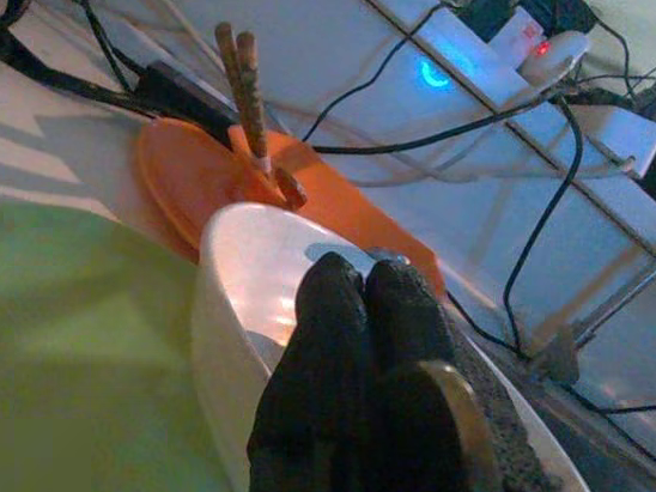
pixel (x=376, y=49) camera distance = 46.1 cm
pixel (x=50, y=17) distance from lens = 41.9 cm
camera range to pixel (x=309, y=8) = 45.0 cm
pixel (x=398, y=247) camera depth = 40.0 cm
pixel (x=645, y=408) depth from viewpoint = 59.7 cm
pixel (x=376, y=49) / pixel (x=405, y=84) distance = 4.3 cm
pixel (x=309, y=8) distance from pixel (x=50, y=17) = 23.0 cm
